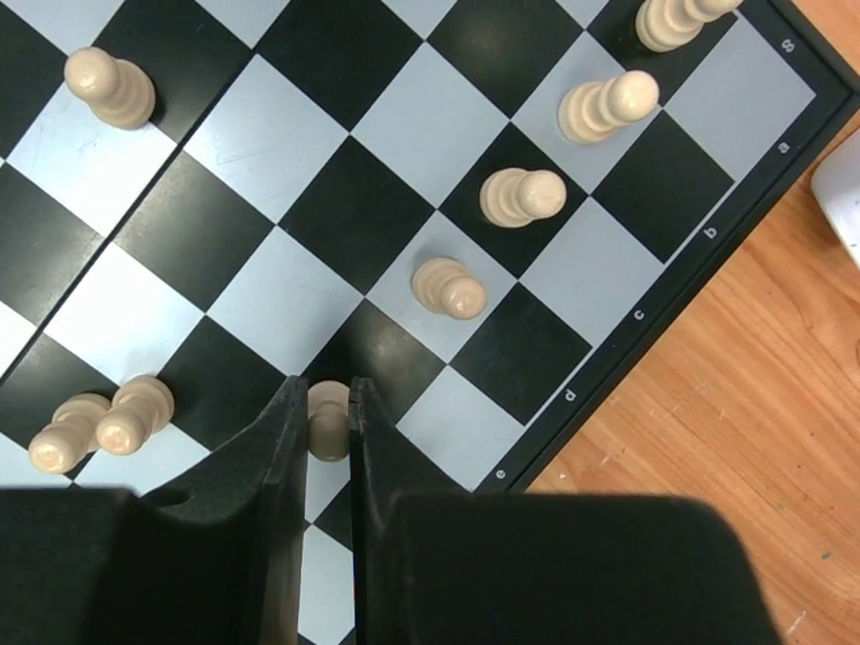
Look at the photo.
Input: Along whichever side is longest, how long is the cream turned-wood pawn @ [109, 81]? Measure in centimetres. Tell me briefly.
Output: 2.3 centimetres or so.
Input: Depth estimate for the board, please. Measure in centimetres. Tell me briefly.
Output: Approximately 15.8 centimetres.
